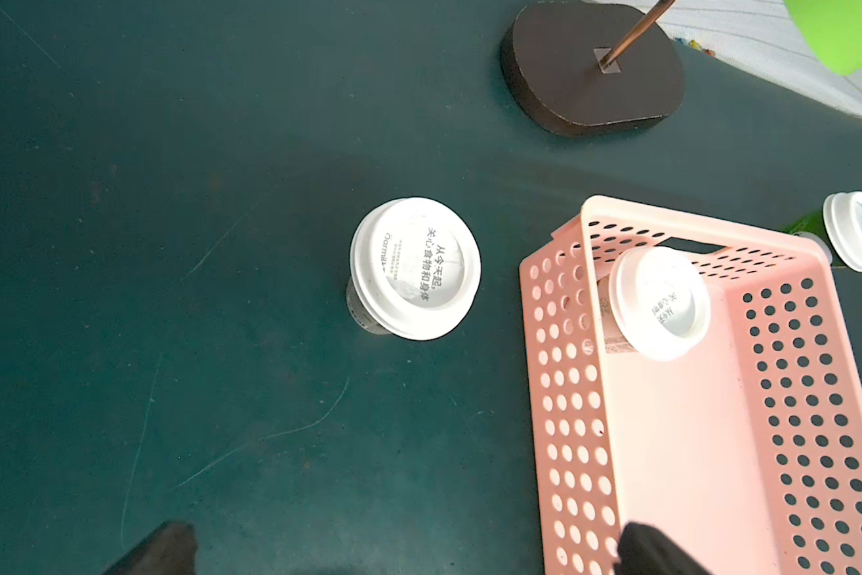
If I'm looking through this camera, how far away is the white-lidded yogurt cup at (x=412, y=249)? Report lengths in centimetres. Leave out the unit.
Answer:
23.9
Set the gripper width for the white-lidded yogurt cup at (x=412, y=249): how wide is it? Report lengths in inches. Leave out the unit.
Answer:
2.7
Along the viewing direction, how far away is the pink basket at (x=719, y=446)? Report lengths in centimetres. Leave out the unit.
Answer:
37.2
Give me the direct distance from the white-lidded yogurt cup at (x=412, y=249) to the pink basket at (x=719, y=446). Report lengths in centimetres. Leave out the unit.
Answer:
32.5
